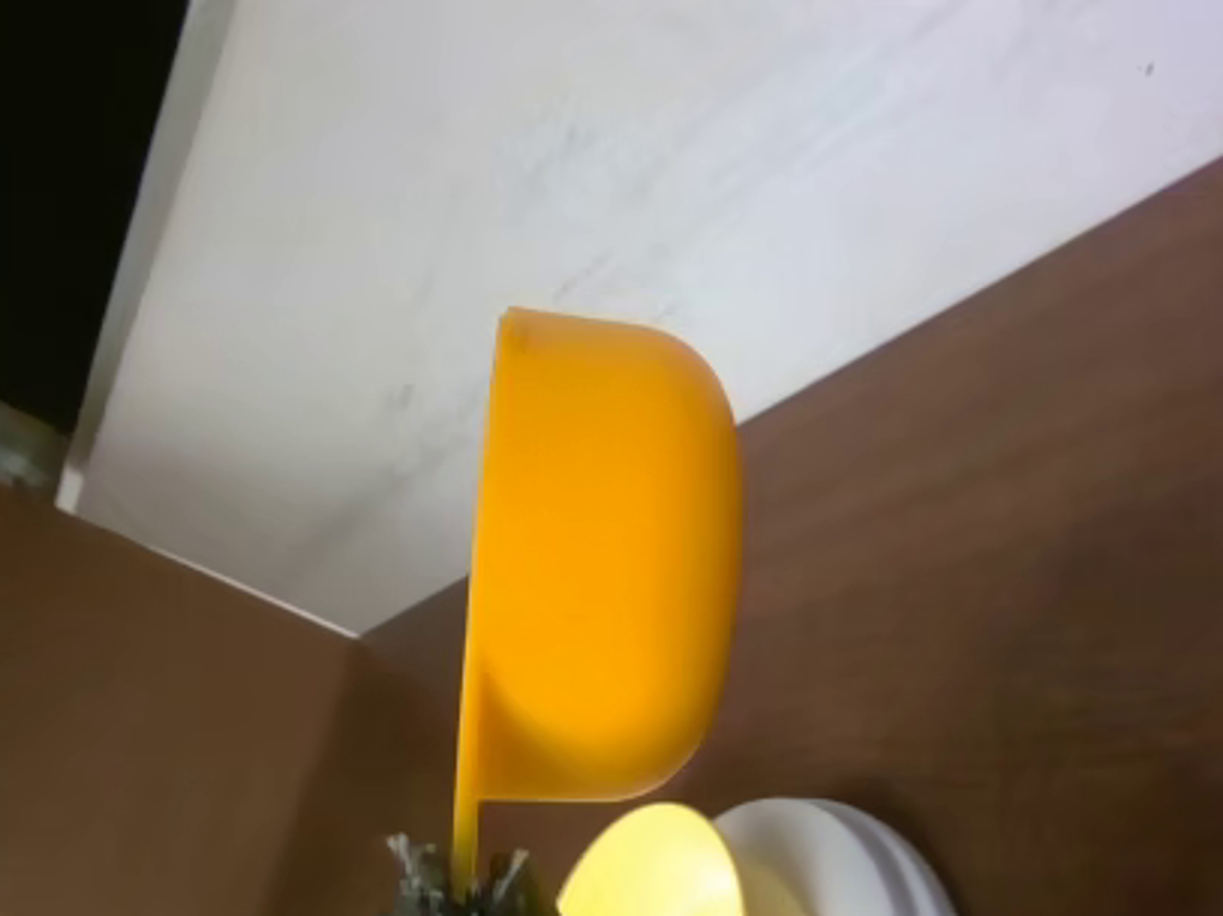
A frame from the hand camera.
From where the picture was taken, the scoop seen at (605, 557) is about 0.101m away.
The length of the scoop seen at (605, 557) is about 0.054m.
